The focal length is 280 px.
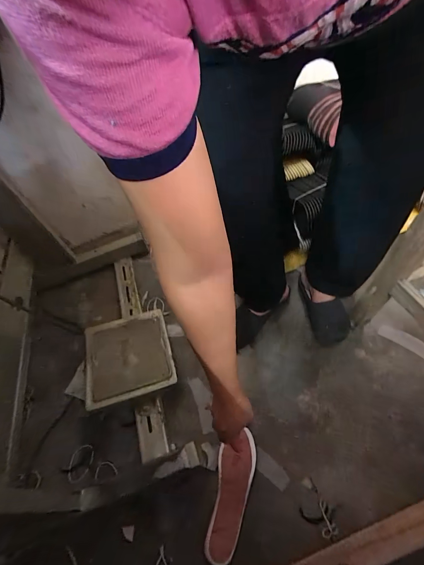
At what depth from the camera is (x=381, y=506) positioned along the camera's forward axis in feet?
1.696

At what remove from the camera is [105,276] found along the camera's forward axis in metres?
1.101

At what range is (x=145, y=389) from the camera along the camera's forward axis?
0.723 metres

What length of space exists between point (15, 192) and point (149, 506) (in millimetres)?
929

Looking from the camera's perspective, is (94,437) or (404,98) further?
(94,437)

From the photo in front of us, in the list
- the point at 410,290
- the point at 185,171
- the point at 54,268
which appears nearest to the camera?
the point at 185,171

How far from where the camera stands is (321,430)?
629 millimetres

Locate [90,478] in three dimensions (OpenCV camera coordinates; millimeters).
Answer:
(-289, 472, 670)

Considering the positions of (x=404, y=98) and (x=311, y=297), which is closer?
(x=404, y=98)

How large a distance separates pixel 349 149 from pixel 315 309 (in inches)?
16.25

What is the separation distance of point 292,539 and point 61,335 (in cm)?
85.6

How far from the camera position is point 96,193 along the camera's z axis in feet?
3.679

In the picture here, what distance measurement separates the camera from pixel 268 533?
537 millimetres

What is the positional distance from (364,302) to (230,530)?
570 mm

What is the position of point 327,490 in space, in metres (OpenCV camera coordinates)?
(0.242, 0.432, 0.557)

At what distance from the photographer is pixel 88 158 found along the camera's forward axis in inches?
42.53

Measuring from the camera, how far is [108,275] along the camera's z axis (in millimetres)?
1115

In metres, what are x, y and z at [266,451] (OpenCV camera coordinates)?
(0.125, 0.383, 0.614)

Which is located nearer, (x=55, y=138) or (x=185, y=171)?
(x=185, y=171)

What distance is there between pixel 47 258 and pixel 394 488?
123.0 centimetres

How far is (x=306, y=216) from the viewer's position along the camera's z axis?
908 millimetres

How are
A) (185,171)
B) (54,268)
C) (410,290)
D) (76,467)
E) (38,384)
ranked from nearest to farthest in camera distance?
1. (185,171)
2. (410,290)
3. (76,467)
4. (38,384)
5. (54,268)

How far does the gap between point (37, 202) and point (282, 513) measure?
1.109 metres
